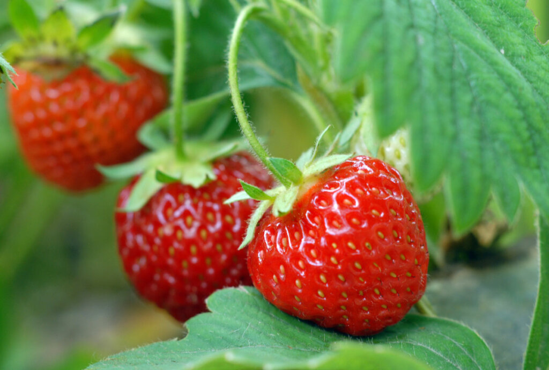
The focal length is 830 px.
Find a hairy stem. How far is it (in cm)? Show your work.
Position in the image: (236, 91)
Edge pixels: (242, 10), (286, 187)
Span in the image = √((286 - 242)² + (187 - 10)²) = 182 px
Physical span ≈ 3.3 cm
Distance from the camera = focal length × physical span / span in the image = 830 × 3.3 / 182 = 15.0 cm
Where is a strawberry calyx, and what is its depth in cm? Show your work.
Position in the image: (291, 192)
Edge pixels: (238, 247), (340, 143)
Span in the image = √((340 - 238)² + (247 - 143)²) = 146 px
Physical span ≈ 2.6 cm
Distance from the camera = focal length × physical span / span in the image = 830 × 2.6 / 146 = 14.8 cm
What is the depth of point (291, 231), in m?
0.146
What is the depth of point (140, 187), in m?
0.180
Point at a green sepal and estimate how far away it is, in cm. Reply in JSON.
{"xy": [325, 164], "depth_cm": 14.7}
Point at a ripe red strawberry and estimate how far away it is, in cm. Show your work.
Position in the image: (345, 250)
Edge pixels: (267, 298), (417, 207)
Span in the image = √((417 - 267)² + (298 - 207)²) = 175 px
Physical span ≈ 3.0 cm
Distance from the camera = focal length × physical span / span in the image = 830 × 3.0 / 175 = 14.2 cm
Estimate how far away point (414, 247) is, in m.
0.145
